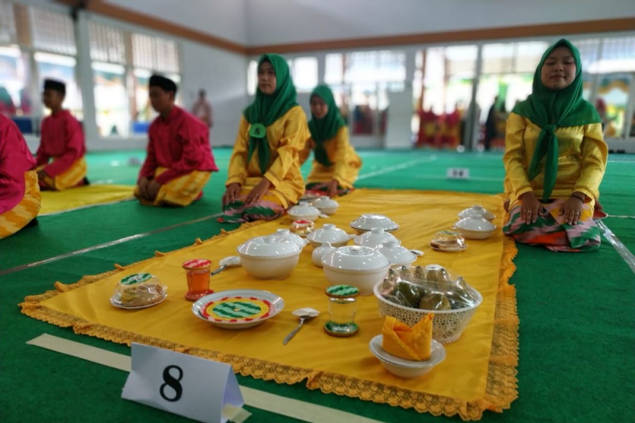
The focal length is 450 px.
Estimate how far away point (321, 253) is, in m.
1.763
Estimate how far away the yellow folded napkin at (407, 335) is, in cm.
99.1
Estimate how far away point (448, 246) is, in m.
2.039
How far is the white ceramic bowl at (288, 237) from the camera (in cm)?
176.4
